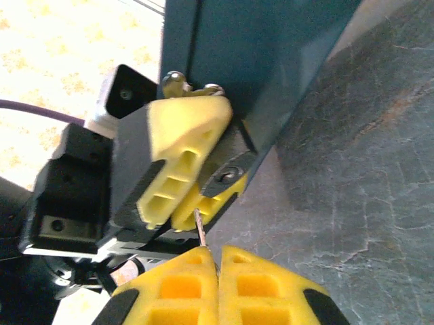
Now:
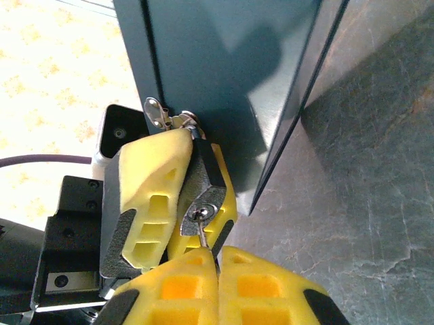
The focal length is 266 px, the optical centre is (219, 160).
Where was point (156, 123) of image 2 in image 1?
moved
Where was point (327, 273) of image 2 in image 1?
[286, 263]
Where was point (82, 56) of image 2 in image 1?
[41, 17]
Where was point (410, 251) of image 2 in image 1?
[368, 244]
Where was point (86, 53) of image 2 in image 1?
[46, 15]
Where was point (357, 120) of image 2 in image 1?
[329, 123]
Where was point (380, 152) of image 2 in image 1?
[349, 154]
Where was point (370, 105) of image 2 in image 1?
[343, 111]
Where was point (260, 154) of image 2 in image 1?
moved
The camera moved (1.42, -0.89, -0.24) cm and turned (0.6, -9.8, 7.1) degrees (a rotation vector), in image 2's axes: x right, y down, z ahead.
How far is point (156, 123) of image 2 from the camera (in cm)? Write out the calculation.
Match in image 1: it moved, so can't triangulate
Depth by eye: about 13.6 cm
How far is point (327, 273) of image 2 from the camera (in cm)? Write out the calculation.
Match in image 1: (286, 263)
Lens distortion: small
With the camera's turn undone = (286, 263) rotated by (-0.6, 9.8, -7.1) degrees = (351, 260)
Shift in x = 351 - 327 = 24 px
Pixels from centre = 351 - 219 = 132 px
Depth = (focal length * move right - pixels from centre * move ahead) / shift = (266 * 1.42 - 132 * (-0.24)) / 24 = (377.72 - (-31.68)) / 24 = 409.4 / 24 = 17.1 cm
